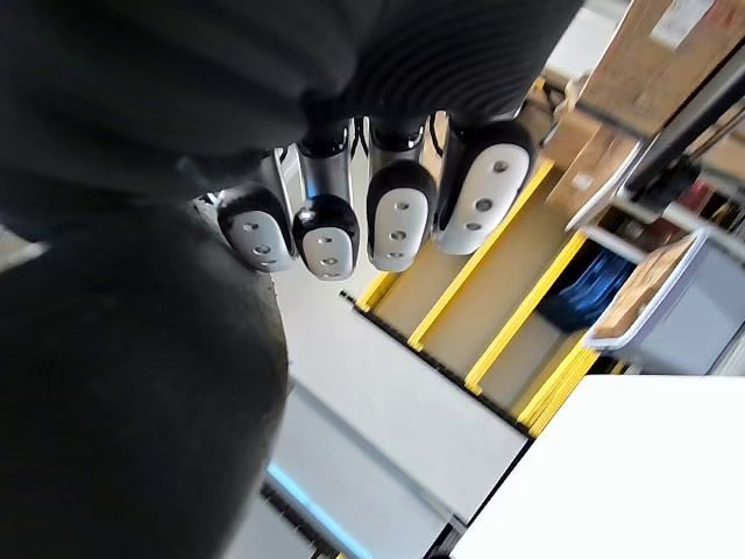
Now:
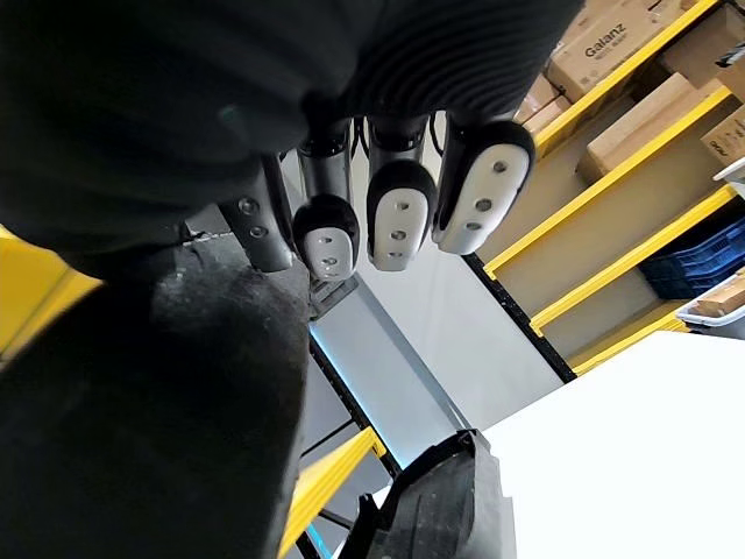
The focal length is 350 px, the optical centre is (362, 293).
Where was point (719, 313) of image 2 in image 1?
[616, 336]
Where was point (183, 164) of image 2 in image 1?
on the gripper
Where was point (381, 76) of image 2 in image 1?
on the gripper
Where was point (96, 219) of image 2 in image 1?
on the gripper
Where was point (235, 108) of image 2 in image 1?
on the gripper
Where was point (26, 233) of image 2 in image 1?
on the gripper
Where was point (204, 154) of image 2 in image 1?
on the gripper
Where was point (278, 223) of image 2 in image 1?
on the gripper
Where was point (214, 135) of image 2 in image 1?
on the gripper
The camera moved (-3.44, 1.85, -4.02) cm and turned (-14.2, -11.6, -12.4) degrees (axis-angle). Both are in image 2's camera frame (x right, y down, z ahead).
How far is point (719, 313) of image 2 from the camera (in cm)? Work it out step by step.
Same point in image 1: (616, 336)
Lens distortion: small
Without the rotation = (616, 336) rotated by (14.2, 11.6, 12.4) degrees = (727, 320)
Shift in x = 727 - 719 = 8 px, too small to triangulate
Estimated depth ≈ 113.0 cm
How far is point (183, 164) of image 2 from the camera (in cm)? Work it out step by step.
Same point in image 1: it moves with the camera, so can't triangulate
Estimated depth ≈ 6.2 cm
